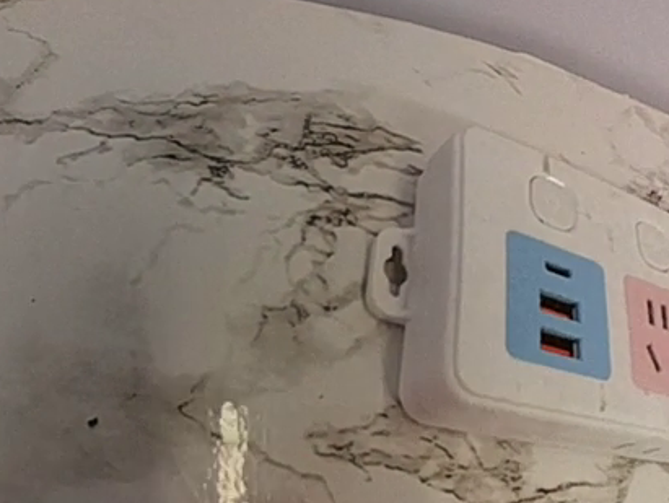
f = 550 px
Prompt: Tell me the distance from the viewpoint to the point at (x=13, y=411).
A) 30 centimetres
B) 22 centimetres
C) 11 centimetres
D) 15 centimetres
Response: C

Prompt: Depth-wise, how much farther is the point at (x=132, y=65) than the point at (x=350, y=435)?
A) 3 centimetres
B) 1 centimetre
Response: A

Prompt: Find the depth of the point at (x=570, y=288).
A) 24 centimetres
B) 13 centimetres
C) 81 centimetres
D) 44 centimetres
Response: B

Prompt: closer one? the point at (x=389, y=192) / the point at (x=432, y=492)
A) the point at (x=389, y=192)
B) the point at (x=432, y=492)
Response: B

Prompt: How far away from the viewer does the point at (x=334, y=280) sit?
A) 10 centimetres
B) 15 centimetres
Response: B

